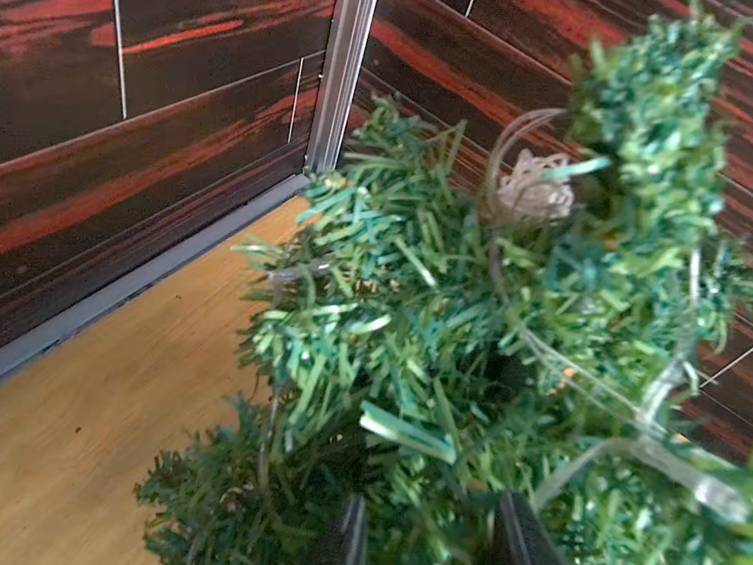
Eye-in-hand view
What's the z-distance of the small tree at [472, 335] from the camera?

4.9 in

Determine the lateral and vertical displacement of the end effector required to align it with the small tree at [472, 335] in the gripper frame.

0.5 in right; 0.6 in up

